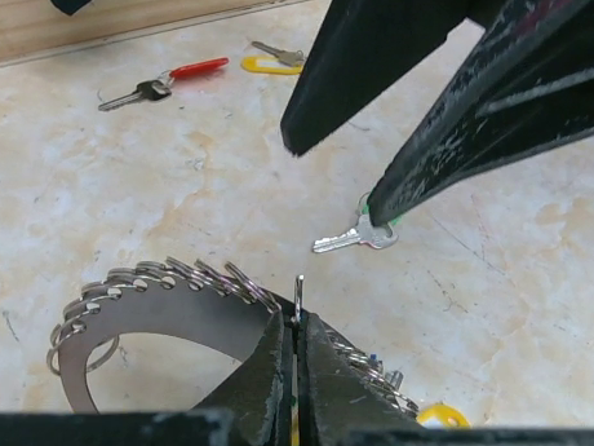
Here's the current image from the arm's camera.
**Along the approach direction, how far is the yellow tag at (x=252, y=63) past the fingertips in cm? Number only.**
30.2

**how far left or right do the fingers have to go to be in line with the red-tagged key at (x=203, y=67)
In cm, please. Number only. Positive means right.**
-7.2

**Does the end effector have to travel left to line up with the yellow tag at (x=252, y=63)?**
yes

